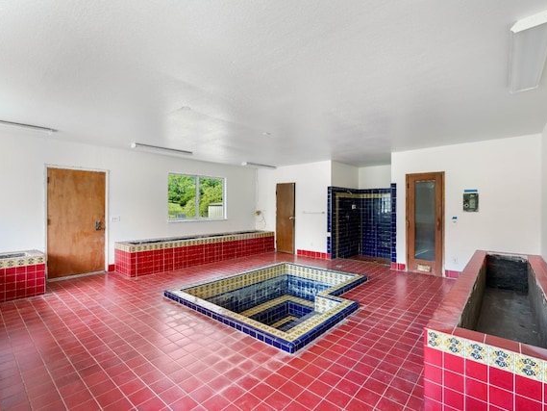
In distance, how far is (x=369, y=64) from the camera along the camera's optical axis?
2.23 m

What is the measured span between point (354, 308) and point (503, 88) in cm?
275

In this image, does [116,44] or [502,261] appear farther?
[502,261]

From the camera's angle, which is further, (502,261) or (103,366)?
(502,261)

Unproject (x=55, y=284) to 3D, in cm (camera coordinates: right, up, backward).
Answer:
(-362, -131, -468)

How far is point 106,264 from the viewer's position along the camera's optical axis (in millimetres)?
5540

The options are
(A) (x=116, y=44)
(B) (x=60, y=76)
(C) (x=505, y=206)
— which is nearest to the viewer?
(A) (x=116, y=44)

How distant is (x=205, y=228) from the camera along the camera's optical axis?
7327 millimetres

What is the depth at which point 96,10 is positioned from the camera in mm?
1618

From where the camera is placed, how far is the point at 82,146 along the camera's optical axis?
5.20 metres

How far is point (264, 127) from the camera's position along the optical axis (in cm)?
406

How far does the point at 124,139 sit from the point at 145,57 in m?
3.08

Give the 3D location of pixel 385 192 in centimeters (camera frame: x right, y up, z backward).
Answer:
(297, 33, -745)

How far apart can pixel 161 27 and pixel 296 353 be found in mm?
2667

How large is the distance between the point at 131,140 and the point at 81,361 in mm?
3583

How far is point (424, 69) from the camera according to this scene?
2.31 meters

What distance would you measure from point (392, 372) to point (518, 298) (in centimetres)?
261

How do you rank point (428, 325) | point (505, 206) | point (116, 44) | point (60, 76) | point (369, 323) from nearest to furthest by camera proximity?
point (428, 325) → point (116, 44) → point (60, 76) → point (369, 323) → point (505, 206)

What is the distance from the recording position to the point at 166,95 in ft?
9.44

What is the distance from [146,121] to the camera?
378cm

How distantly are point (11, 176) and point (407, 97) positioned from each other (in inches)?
228

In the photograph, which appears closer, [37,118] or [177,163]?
[37,118]

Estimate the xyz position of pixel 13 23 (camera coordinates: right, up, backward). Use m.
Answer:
(-1.61, 1.13, -1.75)
